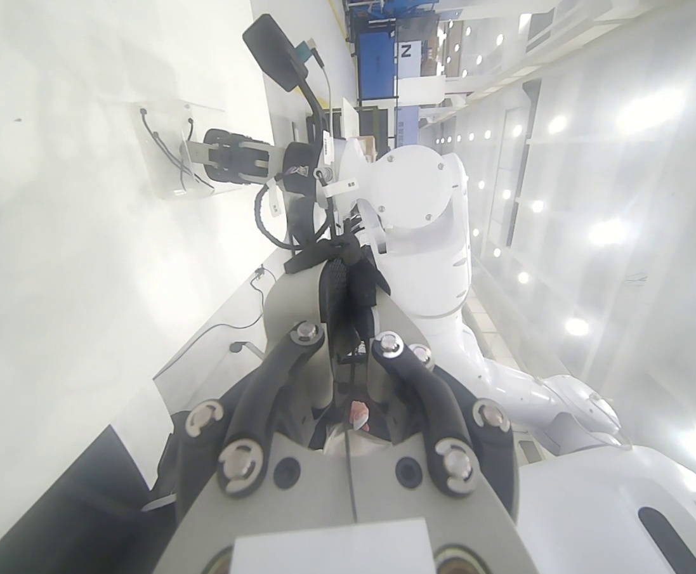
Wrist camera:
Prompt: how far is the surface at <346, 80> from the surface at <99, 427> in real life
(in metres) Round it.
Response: Roughly 5.64 metres.

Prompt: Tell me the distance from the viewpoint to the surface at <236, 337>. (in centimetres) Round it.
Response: Roughly 168 centimetres.

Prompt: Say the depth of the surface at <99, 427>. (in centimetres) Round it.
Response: Roughly 25 centimetres.

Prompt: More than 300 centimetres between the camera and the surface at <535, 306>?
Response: Yep.

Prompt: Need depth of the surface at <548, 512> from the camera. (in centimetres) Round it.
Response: Roughly 33 centimetres.

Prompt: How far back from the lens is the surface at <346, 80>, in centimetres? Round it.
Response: Roughly 457 centimetres.

